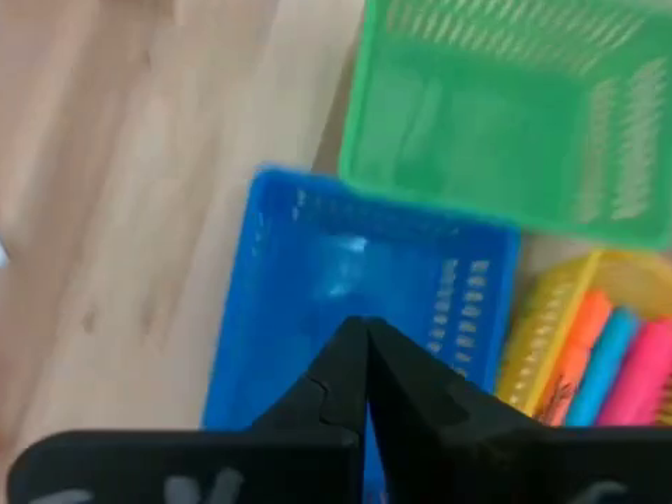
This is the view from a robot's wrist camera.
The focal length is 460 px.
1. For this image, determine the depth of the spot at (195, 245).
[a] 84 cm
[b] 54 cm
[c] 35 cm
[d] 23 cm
[d] 23 cm
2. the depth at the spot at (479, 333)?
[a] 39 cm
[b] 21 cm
[b] 21 cm
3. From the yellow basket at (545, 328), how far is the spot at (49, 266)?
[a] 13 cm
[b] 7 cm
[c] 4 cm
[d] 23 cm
[d] 23 cm
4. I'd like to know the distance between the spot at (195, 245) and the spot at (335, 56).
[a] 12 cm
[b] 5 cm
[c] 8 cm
[a] 12 cm
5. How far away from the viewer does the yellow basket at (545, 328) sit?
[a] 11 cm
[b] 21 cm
[b] 21 cm
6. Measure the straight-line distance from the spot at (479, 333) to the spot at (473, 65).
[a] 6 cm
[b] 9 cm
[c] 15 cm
[c] 15 cm
